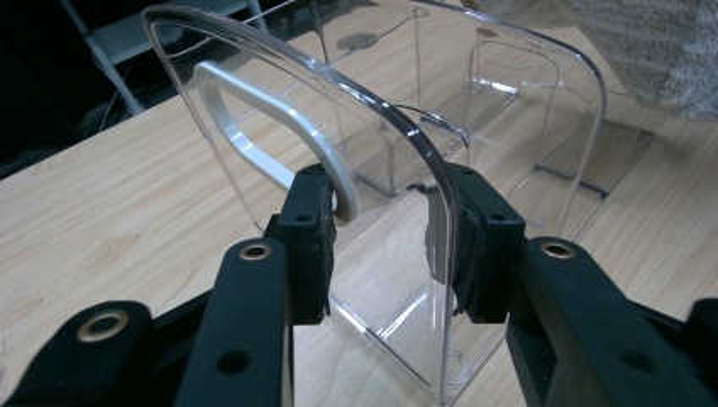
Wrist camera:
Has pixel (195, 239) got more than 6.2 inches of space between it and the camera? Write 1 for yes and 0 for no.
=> 1
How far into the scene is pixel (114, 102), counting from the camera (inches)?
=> 68.5 inches
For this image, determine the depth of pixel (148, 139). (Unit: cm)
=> 35.0 centimetres
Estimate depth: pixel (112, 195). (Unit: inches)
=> 11.8 inches
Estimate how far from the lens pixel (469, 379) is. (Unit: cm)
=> 16.5 centimetres
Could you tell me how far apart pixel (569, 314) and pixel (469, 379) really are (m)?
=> 0.124 metres
